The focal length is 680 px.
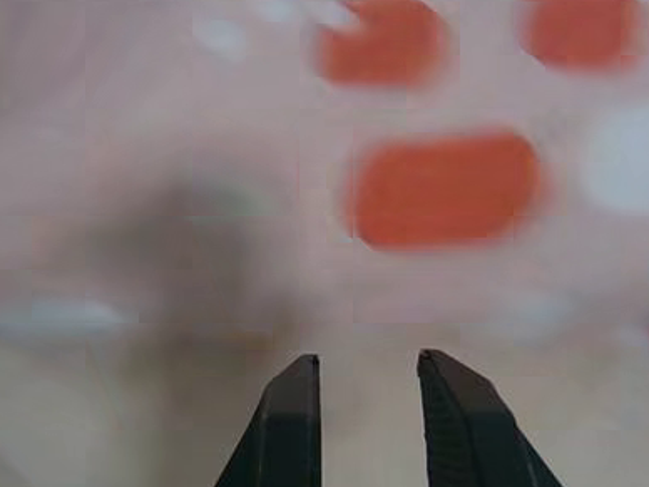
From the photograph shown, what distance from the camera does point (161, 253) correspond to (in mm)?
229

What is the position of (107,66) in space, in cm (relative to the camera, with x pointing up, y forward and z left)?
(5.8, 22.2, 7.1)

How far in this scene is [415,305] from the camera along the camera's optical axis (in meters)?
0.249

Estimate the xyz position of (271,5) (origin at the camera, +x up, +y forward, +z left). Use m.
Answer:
(0.078, 0.226, 0.017)

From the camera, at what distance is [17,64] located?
0.748 ft

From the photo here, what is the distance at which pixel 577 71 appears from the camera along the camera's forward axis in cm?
22.9

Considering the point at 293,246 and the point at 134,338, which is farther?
the point at 134,338

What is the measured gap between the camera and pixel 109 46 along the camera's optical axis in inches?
8.75

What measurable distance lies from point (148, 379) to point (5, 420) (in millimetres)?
63

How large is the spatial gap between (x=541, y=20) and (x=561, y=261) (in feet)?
0.267

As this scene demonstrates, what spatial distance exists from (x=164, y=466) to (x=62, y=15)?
0.180m

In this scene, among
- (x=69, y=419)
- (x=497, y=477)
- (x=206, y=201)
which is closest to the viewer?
(x=497, y=477)

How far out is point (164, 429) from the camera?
284 millimetres

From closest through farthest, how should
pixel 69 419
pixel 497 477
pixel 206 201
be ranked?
1. pixel 497 477
2. pixel 206 201
3. pixel 69 419

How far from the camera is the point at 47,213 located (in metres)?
0.225

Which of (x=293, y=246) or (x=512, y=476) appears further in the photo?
(x=293, y=246)

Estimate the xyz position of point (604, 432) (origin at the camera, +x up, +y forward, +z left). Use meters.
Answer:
(-0.087, 0.309, -0.129)

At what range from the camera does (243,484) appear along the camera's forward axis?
7.7cm

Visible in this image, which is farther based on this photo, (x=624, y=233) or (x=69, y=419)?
(x=69, y=419)

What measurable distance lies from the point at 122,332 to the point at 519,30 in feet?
0.652

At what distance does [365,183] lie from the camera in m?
0.225

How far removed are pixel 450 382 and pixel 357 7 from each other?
16.4cm

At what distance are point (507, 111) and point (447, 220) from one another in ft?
0.133
